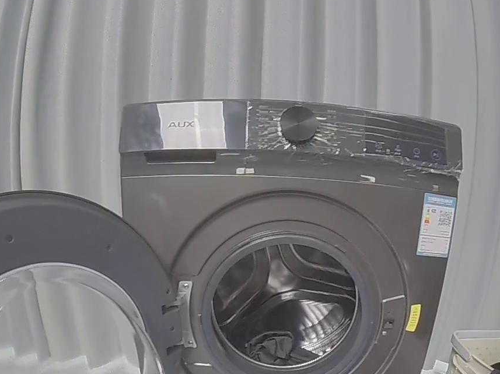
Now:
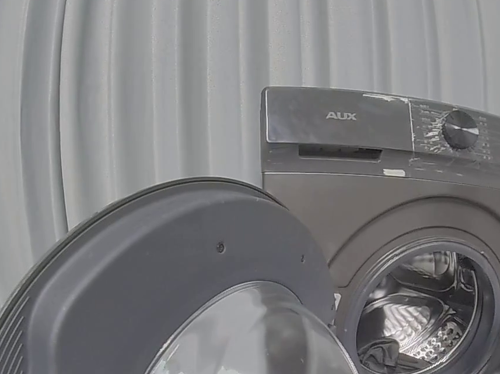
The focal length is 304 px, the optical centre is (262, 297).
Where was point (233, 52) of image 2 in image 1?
[167, 63]
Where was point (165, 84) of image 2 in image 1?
[108, 94]
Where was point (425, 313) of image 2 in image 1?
[331, 310]
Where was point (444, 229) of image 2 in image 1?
[292, 222]
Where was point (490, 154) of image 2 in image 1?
[337, 145]
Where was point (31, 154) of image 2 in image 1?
out of view
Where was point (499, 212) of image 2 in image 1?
[354, 204]
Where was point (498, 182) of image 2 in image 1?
[350, 173]
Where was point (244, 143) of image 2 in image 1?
hidden
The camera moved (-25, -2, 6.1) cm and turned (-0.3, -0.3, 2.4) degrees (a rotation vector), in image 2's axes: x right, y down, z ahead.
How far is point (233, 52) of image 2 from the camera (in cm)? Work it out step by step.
Match in image 1: (167, 63)
Lens distortion: too large to triangulate
Estimated depth ≈ 76.2 cm
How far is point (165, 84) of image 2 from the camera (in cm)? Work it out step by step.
Match in image 1: (108, 94)
Lens distortion: too large to triangulate
Estimated depth ≈ 78.6 cm
